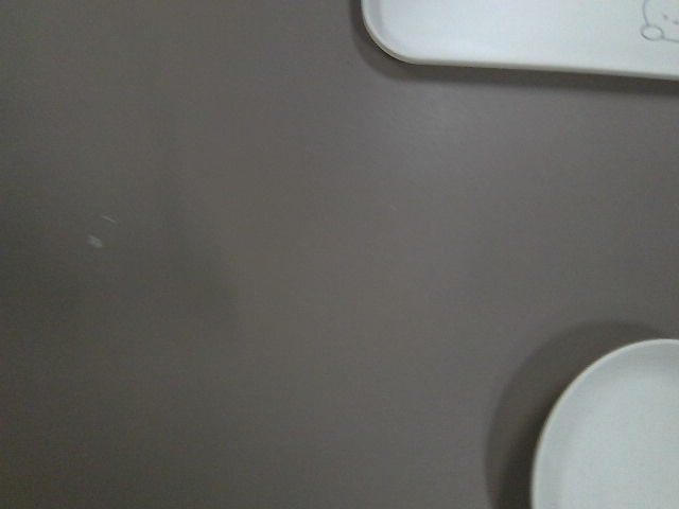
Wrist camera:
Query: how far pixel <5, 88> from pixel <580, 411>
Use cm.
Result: Around 41.3 cm.
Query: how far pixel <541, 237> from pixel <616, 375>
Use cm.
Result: Around 10.3 cm.
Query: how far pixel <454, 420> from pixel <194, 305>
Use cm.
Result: Around 17.7 cm.
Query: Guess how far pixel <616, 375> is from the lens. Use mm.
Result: Estimated at 324 mm.
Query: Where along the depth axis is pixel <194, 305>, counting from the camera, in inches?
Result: Looks like 11.7 in.
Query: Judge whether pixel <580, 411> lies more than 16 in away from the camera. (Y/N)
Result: N
